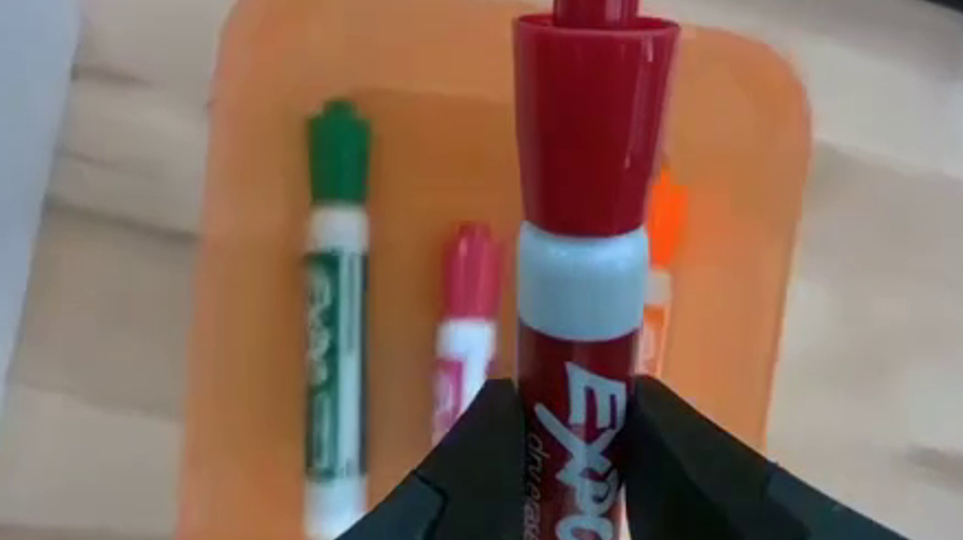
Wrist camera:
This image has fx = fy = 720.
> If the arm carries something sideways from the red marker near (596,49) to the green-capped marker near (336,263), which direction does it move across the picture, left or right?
Left
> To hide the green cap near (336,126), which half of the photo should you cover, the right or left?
Left
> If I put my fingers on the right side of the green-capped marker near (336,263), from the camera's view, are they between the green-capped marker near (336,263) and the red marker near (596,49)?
Yes
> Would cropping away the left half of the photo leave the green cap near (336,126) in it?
No
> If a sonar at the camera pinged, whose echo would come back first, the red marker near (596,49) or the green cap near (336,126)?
The red marker
